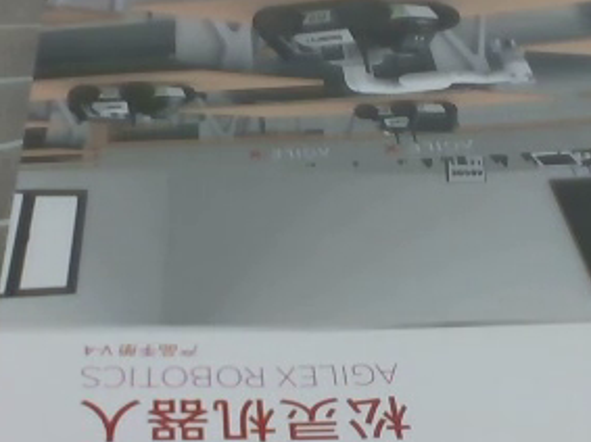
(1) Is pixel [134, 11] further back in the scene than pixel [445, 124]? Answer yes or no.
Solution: Yes.
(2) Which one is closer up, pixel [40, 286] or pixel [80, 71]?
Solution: Pixel [40, 286].
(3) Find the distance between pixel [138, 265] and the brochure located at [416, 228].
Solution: 6.7 centimetres.
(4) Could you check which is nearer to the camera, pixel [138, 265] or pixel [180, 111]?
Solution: Pixel [138, 265].
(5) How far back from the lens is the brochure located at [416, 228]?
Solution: 30.7 centimetres.
